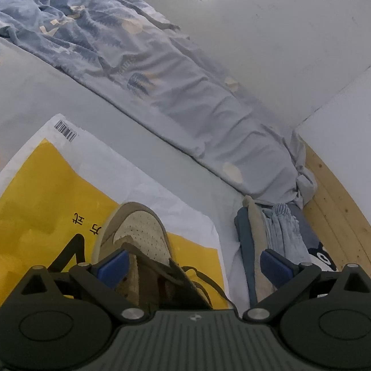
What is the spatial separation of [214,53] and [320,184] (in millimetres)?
1007

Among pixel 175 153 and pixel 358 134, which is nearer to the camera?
pixel 175 153

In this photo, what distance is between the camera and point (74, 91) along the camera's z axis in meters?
0.38

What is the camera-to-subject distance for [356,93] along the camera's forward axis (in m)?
1.14

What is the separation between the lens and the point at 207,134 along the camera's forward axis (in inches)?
31.44

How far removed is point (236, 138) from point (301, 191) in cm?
45.1

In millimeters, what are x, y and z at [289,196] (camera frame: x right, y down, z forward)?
(491, 46, 929)

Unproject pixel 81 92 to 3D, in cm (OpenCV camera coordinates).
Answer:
(-23.0, -20.9, 40.0)

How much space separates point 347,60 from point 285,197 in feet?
4.43

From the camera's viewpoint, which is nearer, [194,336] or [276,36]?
[194,336]

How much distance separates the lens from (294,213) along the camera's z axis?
890mm

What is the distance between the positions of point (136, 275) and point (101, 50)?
671 millimetres

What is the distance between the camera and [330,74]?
119.5 cm

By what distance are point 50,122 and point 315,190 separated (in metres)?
1.17

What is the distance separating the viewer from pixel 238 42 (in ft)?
3.50

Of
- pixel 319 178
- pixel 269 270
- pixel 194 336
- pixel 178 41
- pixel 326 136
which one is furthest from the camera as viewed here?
pixel 326 136

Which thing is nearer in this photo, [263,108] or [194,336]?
[194,336]

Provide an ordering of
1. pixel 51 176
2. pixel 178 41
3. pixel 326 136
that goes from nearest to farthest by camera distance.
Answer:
pixel 51 176, pixel 178 41, pixel 326 136

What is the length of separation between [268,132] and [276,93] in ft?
1.68

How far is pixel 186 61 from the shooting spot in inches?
29.80

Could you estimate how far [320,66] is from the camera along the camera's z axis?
3.795 ft

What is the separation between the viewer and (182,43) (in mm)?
875

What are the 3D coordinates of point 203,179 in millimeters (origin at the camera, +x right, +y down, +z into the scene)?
(49, -17, 601)
